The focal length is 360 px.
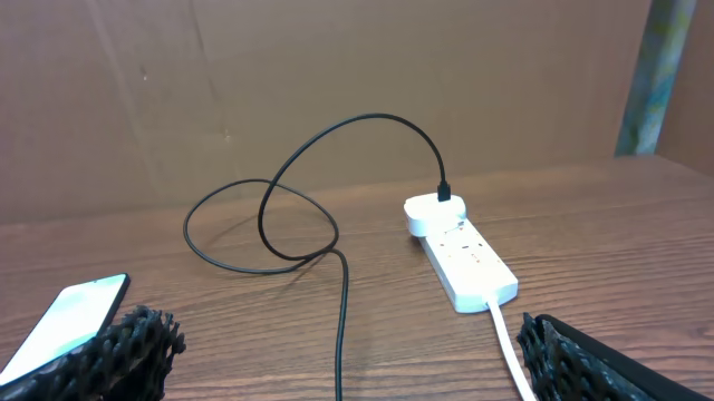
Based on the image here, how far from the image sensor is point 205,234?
21.04 inches

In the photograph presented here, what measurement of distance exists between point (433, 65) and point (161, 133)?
0.45 metres

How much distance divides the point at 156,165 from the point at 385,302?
46.9 centimetres

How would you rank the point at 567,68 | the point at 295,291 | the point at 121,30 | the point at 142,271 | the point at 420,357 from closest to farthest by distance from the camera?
the point at 420,357 < the point at 295,291 < the point at 142,271 < the point at 121,30 < the point at 567,68

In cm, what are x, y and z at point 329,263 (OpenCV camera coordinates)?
(-2.9, 7.8, 43.7)

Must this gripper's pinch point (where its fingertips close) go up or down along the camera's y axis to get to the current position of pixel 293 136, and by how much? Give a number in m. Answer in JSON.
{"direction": "up", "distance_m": 0.138}

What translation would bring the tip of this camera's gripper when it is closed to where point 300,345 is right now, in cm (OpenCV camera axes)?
(-4.8, 9.8, 23.2)

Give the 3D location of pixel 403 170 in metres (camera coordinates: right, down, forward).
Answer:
(0.087, -0.049, 0.634)

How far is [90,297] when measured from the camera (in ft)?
1.34

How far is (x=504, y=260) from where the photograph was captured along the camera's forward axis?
40.3 cm

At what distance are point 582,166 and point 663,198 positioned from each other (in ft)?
0.45

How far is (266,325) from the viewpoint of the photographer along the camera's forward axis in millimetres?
353

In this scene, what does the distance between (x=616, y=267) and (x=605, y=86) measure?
359 mm

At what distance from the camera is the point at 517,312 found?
0.33 meters

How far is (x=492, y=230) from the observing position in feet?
1.51

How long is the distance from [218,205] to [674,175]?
727 millimetres

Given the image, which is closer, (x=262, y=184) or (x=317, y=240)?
(x=317, y=240)

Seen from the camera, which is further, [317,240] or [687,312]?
[317,240]

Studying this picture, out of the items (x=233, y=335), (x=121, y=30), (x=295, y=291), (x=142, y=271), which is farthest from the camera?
(x=121, y=30)

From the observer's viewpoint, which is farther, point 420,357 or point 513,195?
point 513,195

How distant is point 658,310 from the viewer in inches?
12.49

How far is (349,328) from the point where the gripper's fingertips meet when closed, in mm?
260

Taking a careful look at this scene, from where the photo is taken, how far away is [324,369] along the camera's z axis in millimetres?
300

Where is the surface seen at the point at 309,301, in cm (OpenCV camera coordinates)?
(-4.6, 10.7, 37.8)

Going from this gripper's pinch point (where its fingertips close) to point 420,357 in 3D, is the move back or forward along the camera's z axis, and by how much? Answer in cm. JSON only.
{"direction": "forward", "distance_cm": 20.7}

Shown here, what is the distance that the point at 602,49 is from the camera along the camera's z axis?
0.56 meters

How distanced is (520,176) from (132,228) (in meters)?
0.64
